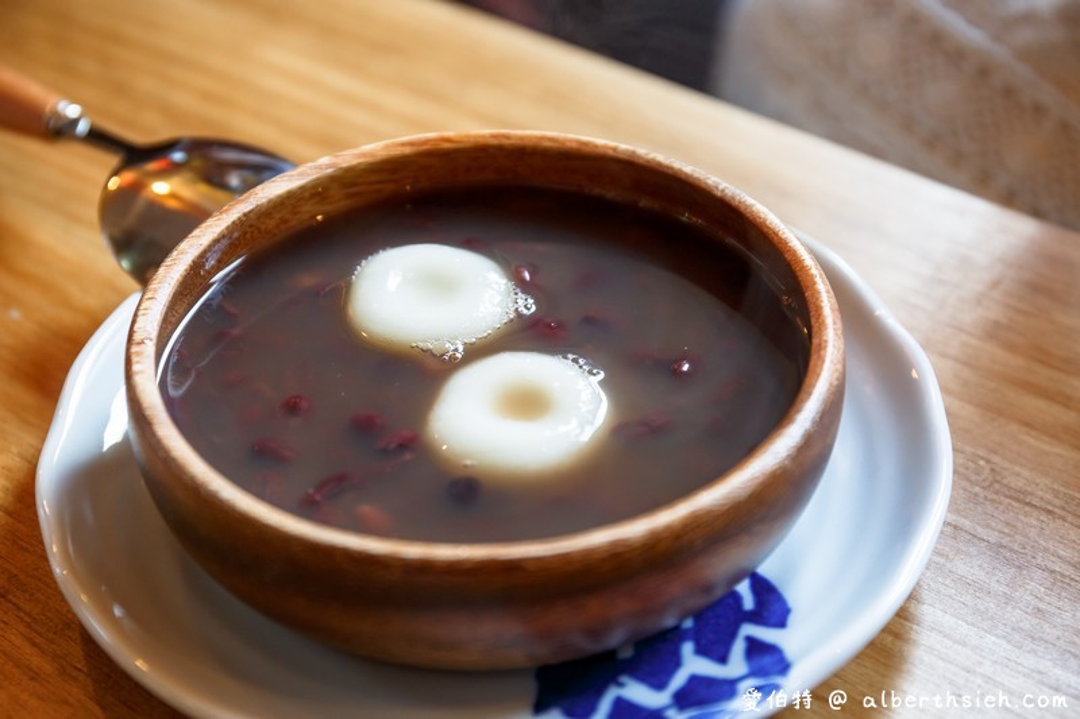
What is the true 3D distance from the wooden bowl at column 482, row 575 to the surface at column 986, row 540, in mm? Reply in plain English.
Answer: The estimated distance from the surface at column 986, row 540 to the wooden bowl at column 482, row 575 is 140 mm.
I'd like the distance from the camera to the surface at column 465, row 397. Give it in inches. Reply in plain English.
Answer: Looking through the camera, the surface at column 465, row 397 is about 14 in away.
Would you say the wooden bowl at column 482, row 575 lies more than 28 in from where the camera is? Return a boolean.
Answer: False
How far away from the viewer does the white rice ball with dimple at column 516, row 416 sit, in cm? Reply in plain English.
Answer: From the lens, the white rice ball with dimple at column 516, row 416 is about 36 cm away.
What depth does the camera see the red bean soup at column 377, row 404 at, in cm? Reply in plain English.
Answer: In camera coordinates, the red bean soup at column 377, row 404 has a depth of 36 cm.
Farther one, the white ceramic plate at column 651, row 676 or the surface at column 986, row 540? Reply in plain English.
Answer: Checking the white ceramic plate at column 651, row 676 against the surface at column 986, row 540, the farther from the camera turns out to be the surface at column 986, row 540.
